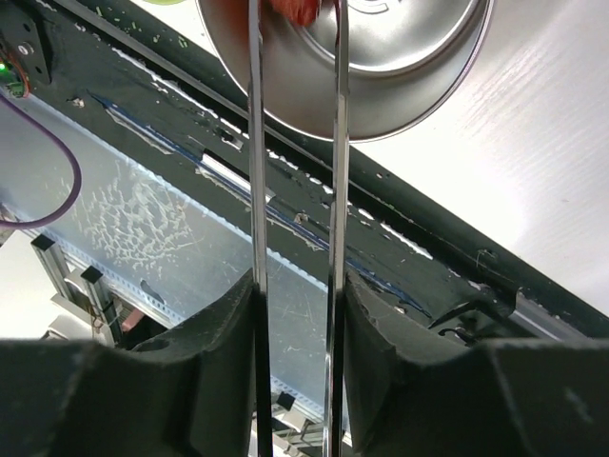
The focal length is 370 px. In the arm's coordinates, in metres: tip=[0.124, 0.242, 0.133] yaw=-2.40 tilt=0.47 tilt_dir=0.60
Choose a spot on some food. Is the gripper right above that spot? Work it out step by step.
Food: pixel (303, 16)
Going straight down, the gripper lands at: (391, 123)
Error right in the image ≈ -0.047 m
Error up in the image ≈ 0.060 m
Image right, in the arm's axes = (cos(yaw), sin(yaw)) = (cos(-2.40), sin(-2.40)) = (-0.737, -0.675)
Image up, in the arm's axes = (-sin(yaw), cos(yaw)) = (0.675, -0.737)
Move = error right * image right + error up * image up = -0.047 * (-0.737, -0.675) + 0.060 * (0.675, -0.737) = (0.075, -0.012) m
New position = tip + move = (0.124, 0.242) + (0.075, -0.012) = (0.199, 0.230) m
Length of the move = sqrt(0.075^2 + (-0.012)^2) = 0.076 m
Lined up (within 0.02 m)? 0.076 >= 0.02, so no
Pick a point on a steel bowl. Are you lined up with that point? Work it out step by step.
Steel bowl: pixel (415, 48)
Going straight down, the gripper lands at: (391, 123)
Error right in the image ≈ 0.007 m
Error up in the image ≈ 0.049 m
Image right, in the arm's axes = (cos(yaw), sin(yaw)) = (cos(-2.40), sin(-2.40)) = (-0.737, -0.675)
Image up, in the arm's axes = (-sin(yaw), cos(yaw)) = (0.675, -0.737)
Move = error right * image right + error up * image up = 0.007 * (-0.737, -0.675) + 0.049 * (0.675, -0.737) = (0.028, -0.041) m
New position = tip + move = (0.124, 0.242) + (0.028, -0.041) = (0.152, 0.201) m
Length of the move = sqrt(0.028^2 + (-0.041)^2) = 0.050 m
Lined up (within 0.02 m)? 0.050 >= 0.02, so no
